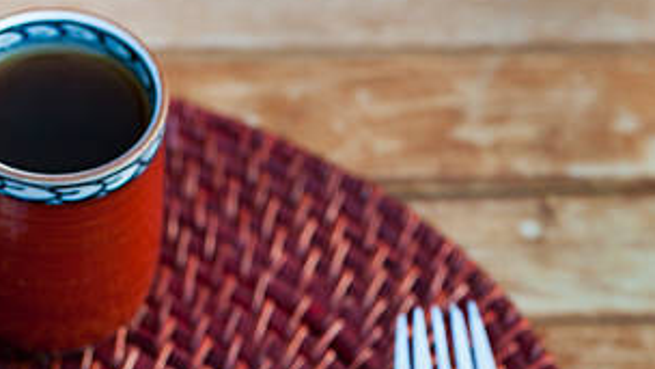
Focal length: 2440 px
d(the blue and orange ceramic mug at 50,212, the spot at pixel 539,67)	24.4 centimeters
the blue and orange ceramic mug at 50,212 depth from viewpoint	68.4 centimeters
the spot at pixel 546,229 depth (from camera)	81.2 centimeters
the spot at pixel 345,264 depth estimate	77.1 centimeters
depth to the spot at pixel 466,231	80.7 centimeters
the spot at pixel 539,67 range from camera	85.9 centimeters
straight-line distance the spot at pixel 466,231 to the spot at pixel 546,229	2.7 centimeters
